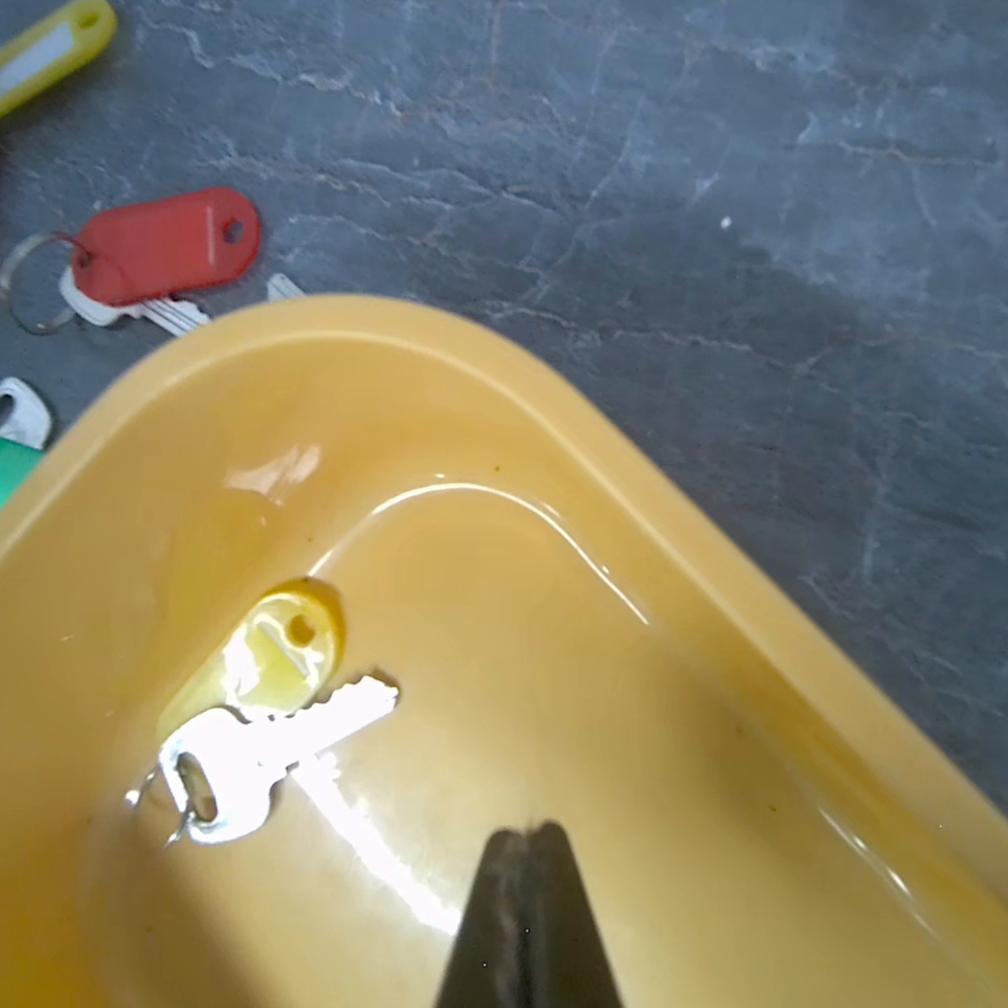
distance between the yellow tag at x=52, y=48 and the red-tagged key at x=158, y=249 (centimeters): 6.0
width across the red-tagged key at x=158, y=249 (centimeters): 2.2
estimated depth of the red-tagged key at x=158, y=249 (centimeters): 16.9
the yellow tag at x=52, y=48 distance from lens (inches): 7.0
